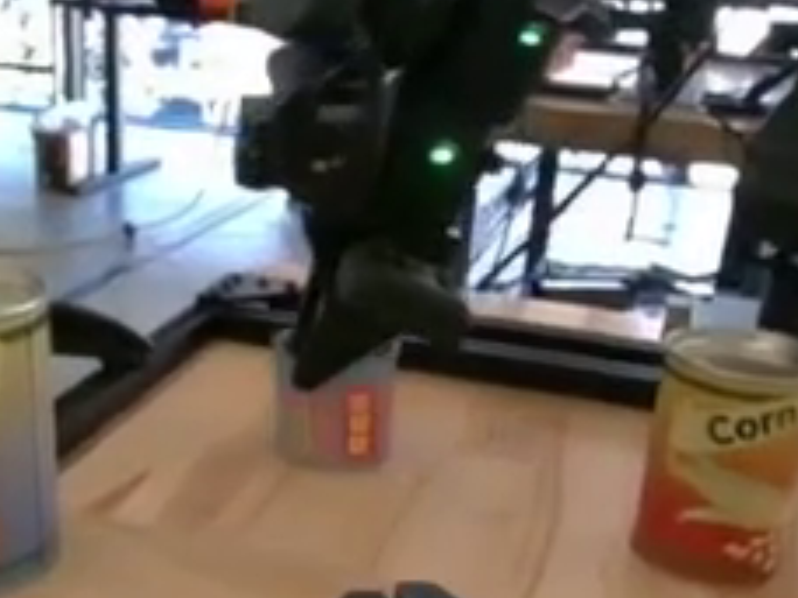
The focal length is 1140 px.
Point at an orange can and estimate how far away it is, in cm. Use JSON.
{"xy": [747, 375], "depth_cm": 45.6}
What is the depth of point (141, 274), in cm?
337.4
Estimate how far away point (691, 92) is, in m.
1.875
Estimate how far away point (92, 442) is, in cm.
59.2
